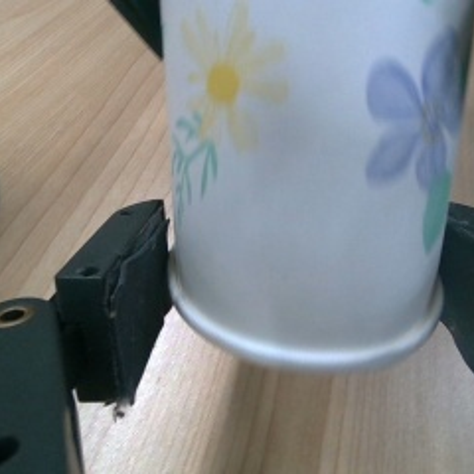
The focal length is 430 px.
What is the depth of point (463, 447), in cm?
13.9
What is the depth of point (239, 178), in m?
0.070
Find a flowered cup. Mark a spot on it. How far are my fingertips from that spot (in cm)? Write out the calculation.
Where the fingertips would meet: at (310, 244), depth: about 11.2 cm
Flowered cup: at (316, 83), depth: about 6.2 cm
Ahead = object depth - fingertip depth = 6.2 - 11.2 = -5.0 cm
Right of the fingertips: about -0.3 cm
Down from the fingertips: about -2.4 cm
Distance = sqrt(ahead^2 + right^2 + down^2) = sqrt((-5.0)^2 + (-0.3)^2 + (-2.4)^2) = 5.6 cm
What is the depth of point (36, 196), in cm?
19.0
